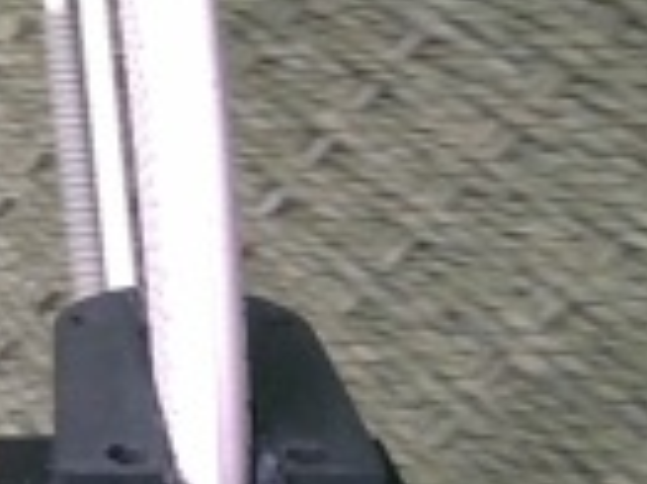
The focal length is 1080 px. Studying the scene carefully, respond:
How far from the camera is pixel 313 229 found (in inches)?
7.74

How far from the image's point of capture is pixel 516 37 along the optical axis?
20.0 centimetres

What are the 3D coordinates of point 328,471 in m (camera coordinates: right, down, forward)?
(0.000, 0.017, 0.079)

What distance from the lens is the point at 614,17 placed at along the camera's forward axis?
7.76 inches

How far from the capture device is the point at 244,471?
79 millimetres

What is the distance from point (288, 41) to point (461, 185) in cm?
4.4

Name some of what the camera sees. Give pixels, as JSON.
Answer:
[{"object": "cream plastic hanger", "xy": [190, 101]}]

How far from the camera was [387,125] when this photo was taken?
200mm

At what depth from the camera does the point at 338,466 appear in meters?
0.080

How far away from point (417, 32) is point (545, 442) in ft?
0.250

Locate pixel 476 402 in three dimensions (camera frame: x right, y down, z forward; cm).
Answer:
(2.3, 2.6, 18.0)

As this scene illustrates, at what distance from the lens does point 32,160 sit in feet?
0.707

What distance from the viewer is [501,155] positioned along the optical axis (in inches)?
7.61

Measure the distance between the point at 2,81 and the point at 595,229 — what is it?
12.1 centimetres

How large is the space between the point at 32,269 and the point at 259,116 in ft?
0.174
